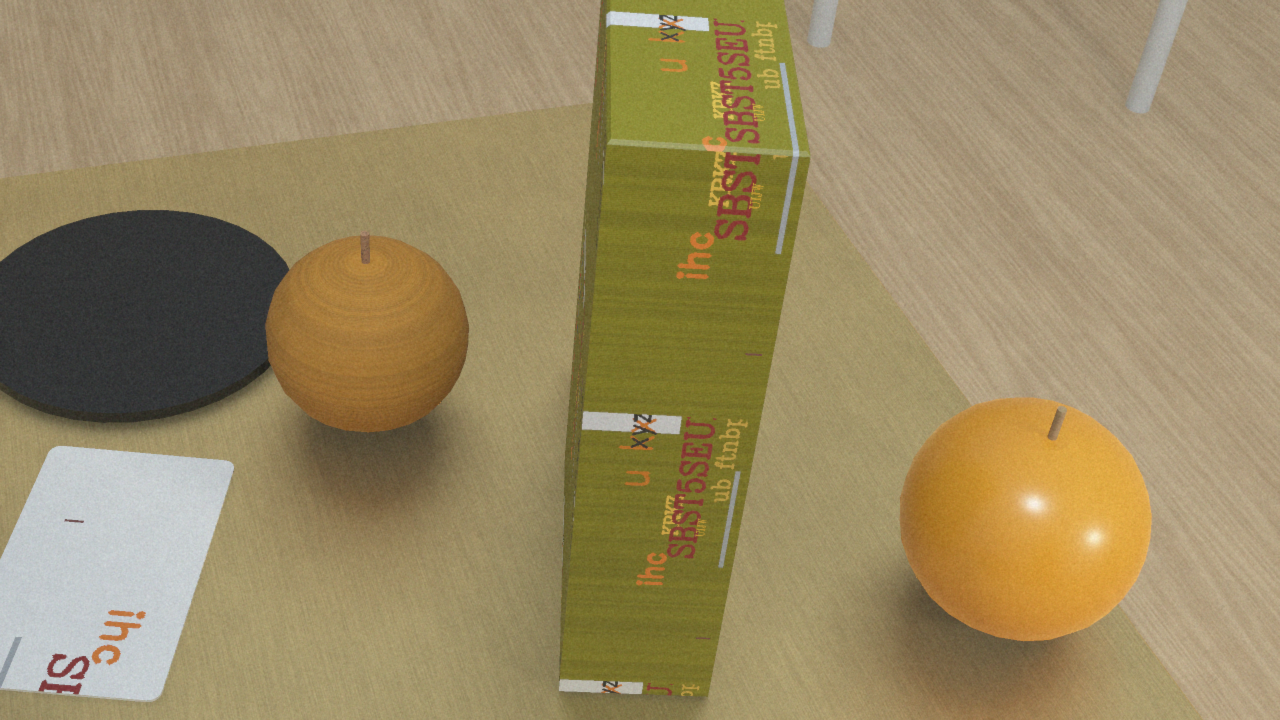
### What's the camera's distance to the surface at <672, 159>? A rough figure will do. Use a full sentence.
From the viewpoint of this photo, the surface at <672, 159> is 31cm away.

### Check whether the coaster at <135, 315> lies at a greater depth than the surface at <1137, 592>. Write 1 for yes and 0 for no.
0

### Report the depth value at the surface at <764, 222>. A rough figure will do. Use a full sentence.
The z-distance from the camera to the surface at <764, 222> is 32cm.

